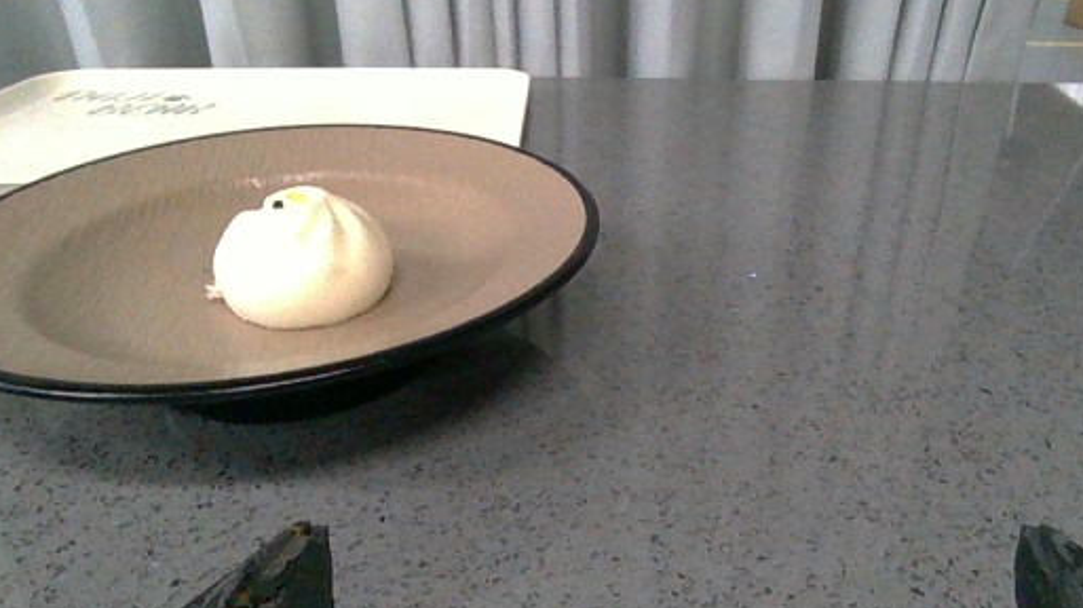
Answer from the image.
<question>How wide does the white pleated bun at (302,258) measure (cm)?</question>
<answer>About 5.7 cm, judging by the image.</answer>
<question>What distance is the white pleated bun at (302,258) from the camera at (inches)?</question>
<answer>10.4 in, roughly.</answer>
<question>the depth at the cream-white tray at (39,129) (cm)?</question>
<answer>Approximately 55.7 cm.</answer>
